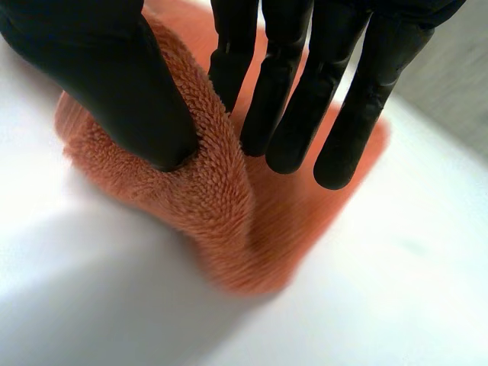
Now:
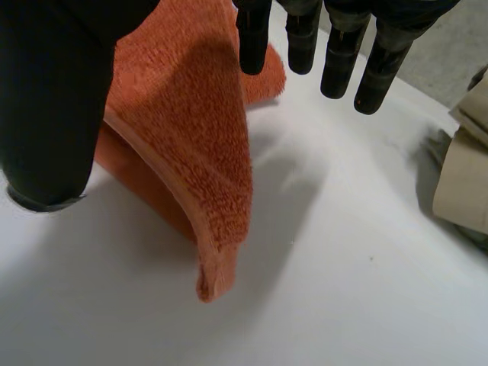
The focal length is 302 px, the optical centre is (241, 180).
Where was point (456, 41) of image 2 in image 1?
out of view
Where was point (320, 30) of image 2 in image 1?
[471, 154]
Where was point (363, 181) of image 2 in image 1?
out of view
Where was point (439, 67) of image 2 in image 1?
out of view
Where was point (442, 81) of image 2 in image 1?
out of view
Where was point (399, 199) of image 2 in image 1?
out of view
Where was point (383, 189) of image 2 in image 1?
out of view
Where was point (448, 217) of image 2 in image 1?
out of view
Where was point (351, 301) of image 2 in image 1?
out of view
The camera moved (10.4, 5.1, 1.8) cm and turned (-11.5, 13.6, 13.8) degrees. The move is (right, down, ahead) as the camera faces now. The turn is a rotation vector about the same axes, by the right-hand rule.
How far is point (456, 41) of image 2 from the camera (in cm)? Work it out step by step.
In image 1: out of view, so can't triangulate
Depth ≈ 56.1 cm
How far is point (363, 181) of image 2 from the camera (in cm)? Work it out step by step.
In image 1: out of view, so can't triangulate
Depth ≈ 24.3 cm
